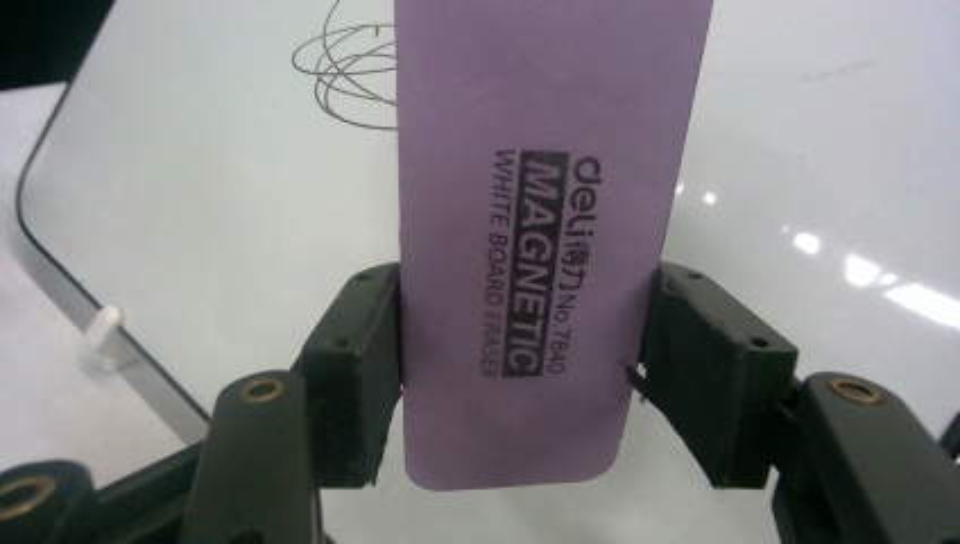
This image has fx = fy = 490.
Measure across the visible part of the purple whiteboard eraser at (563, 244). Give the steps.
Actual size ~ 4.7 cm
Edge pixels: (401, 244), (660, 244)
Apparent size = 660 - 401 = 259 px
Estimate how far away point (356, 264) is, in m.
0.190
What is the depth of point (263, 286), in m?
0.203
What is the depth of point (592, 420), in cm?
9.7
